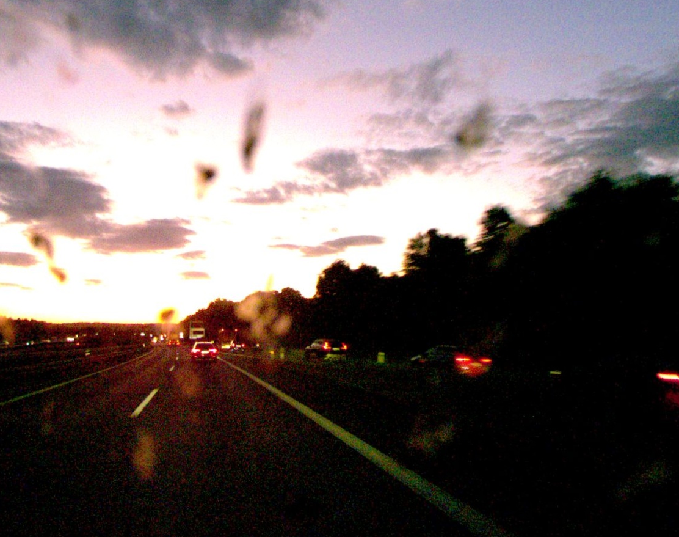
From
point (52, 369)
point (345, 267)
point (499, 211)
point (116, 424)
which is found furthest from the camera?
point (345, 267)

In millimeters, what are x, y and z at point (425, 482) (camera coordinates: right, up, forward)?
(890, -2203, 6385)

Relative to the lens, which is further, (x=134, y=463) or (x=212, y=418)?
(x=212, y=418)

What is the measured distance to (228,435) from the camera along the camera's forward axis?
9.02 meters

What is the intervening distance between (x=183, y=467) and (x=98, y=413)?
5.74 meters

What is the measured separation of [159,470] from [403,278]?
49538 mm

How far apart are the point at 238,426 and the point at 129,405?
4292 millimetres

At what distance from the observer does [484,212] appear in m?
48.1

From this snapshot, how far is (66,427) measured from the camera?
947cm

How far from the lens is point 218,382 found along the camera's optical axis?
2094 centimetres

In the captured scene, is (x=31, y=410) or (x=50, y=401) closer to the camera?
(x=31, y=410)

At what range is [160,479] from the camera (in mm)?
6012

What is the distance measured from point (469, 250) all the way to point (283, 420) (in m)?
42.7

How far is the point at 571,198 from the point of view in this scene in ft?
136

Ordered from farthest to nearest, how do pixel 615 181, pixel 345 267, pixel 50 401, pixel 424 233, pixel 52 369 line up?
1. pixel 345 267
2. pixel 424 233
3. pixel 615 181
4. pixel 52 369
5. pixel 50 401

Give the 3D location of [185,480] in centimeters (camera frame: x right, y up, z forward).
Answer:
(-161, -225, 606)

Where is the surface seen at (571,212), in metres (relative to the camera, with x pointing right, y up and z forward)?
(14.04, 3.25, 42.37)

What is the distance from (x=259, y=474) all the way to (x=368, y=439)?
2831 mm

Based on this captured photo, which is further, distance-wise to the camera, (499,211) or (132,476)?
(499,211)

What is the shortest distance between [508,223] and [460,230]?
6.52 m

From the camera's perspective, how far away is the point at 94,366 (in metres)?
30.8

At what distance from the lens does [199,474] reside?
6.29 m

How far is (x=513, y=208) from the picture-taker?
4749cm
